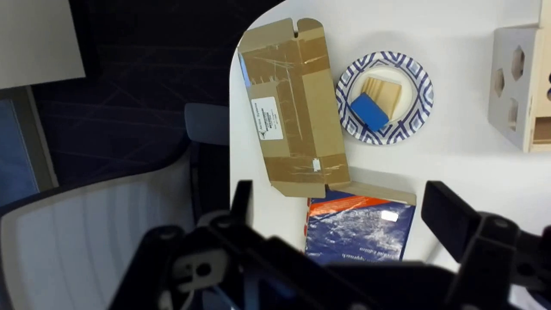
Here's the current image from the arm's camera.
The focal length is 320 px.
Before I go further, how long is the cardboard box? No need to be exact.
12 in
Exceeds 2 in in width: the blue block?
No
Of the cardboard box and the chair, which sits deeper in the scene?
The chair
